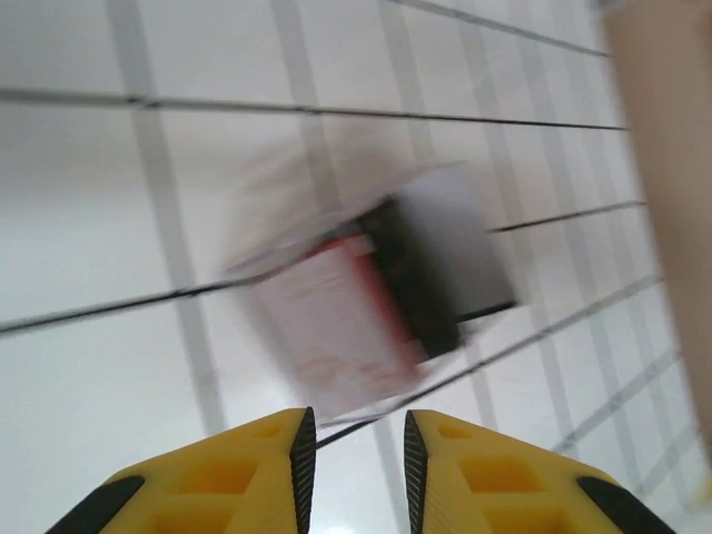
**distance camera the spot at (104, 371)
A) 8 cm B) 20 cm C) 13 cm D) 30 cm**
B) 20 cm

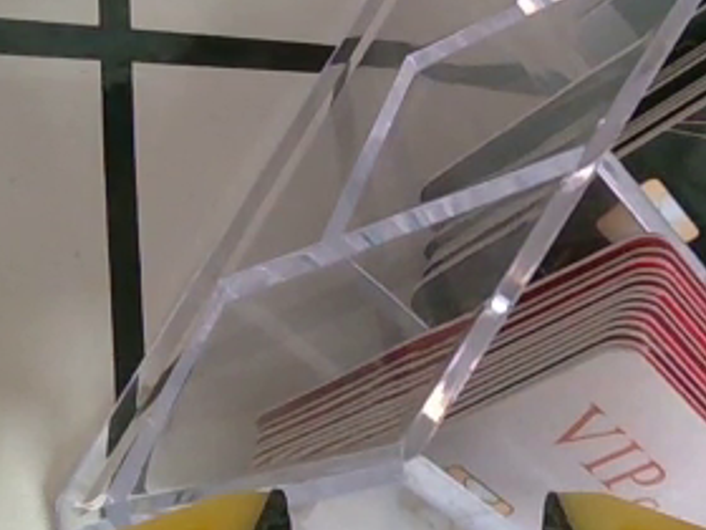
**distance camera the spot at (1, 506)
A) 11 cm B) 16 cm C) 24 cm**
A) 11 cm

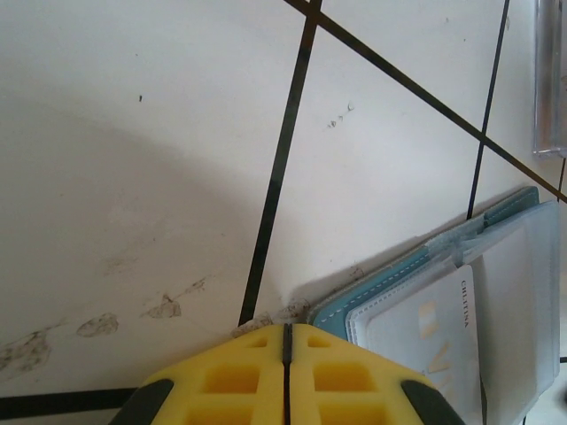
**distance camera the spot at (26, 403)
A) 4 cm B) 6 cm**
B) 6 cm

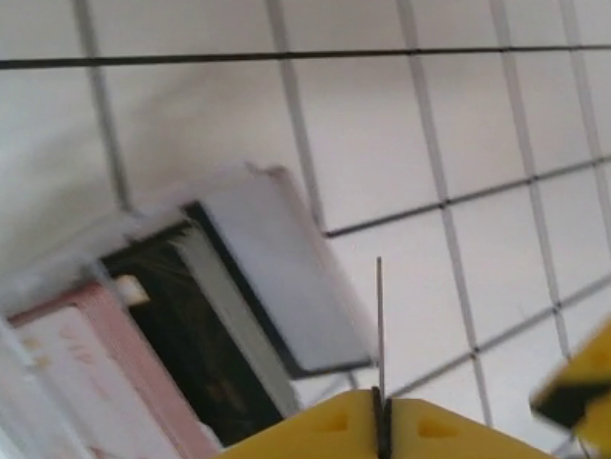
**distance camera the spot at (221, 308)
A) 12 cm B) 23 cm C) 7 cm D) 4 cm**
B) 23 cm

